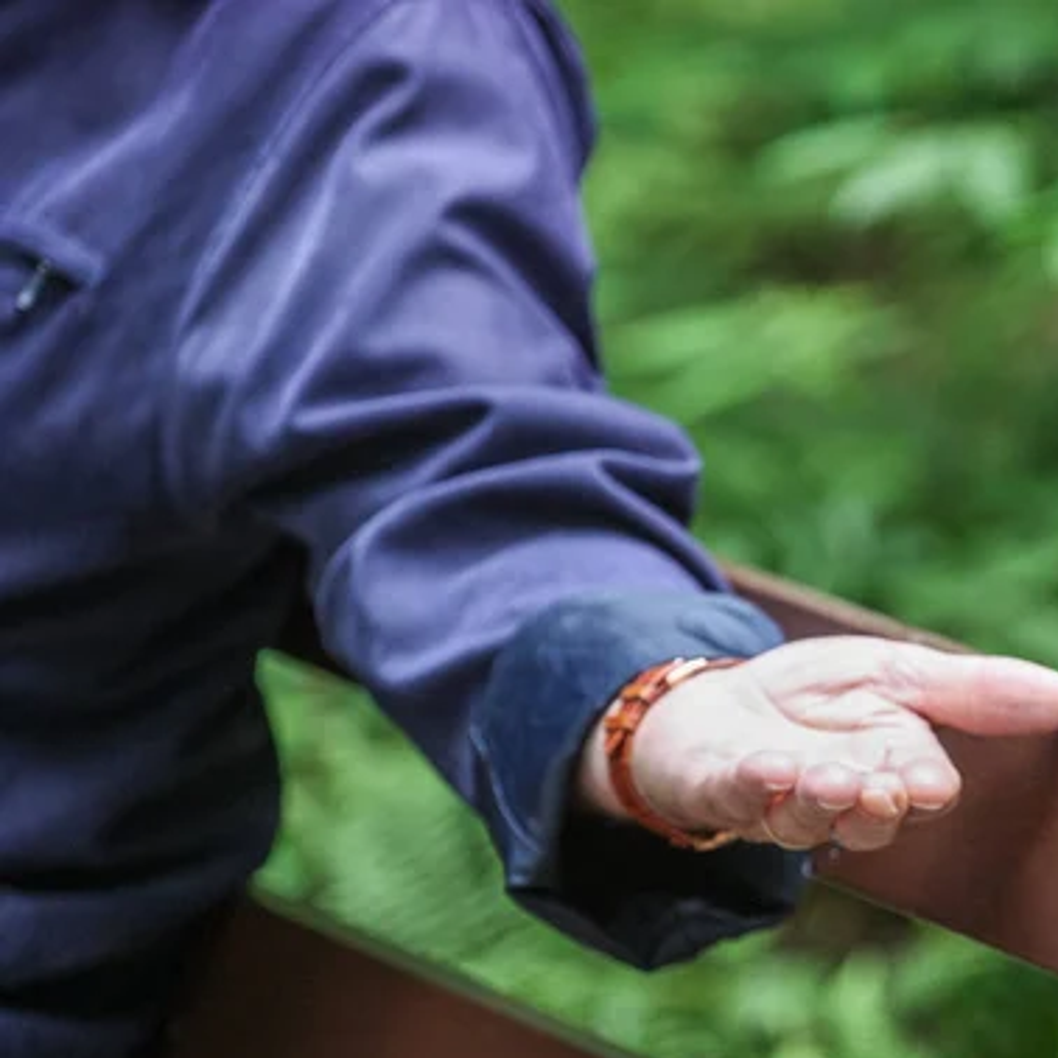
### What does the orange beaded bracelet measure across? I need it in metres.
~0.06 m

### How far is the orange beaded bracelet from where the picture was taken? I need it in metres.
~1.27 m

